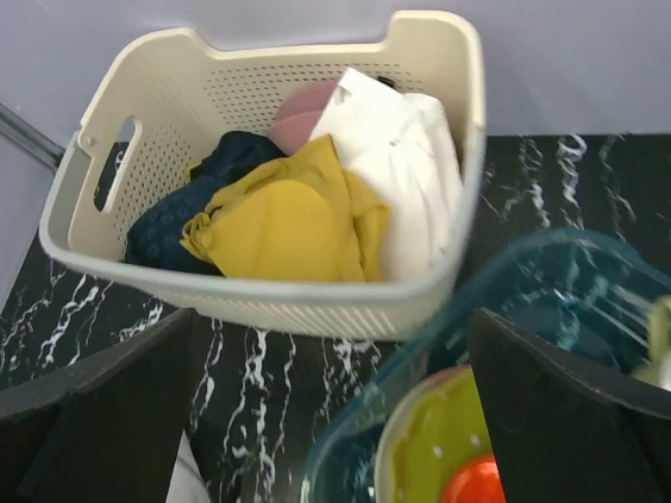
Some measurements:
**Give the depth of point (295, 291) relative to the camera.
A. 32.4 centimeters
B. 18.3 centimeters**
A

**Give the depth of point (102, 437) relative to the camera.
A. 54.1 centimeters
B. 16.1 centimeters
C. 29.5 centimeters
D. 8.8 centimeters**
D

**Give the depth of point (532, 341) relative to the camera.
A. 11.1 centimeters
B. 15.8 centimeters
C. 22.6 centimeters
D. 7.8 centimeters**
A

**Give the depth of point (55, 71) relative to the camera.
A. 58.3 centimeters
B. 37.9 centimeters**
A

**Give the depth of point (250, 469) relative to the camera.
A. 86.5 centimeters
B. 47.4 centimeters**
B

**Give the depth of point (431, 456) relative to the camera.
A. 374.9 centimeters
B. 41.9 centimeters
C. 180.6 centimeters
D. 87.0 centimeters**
B

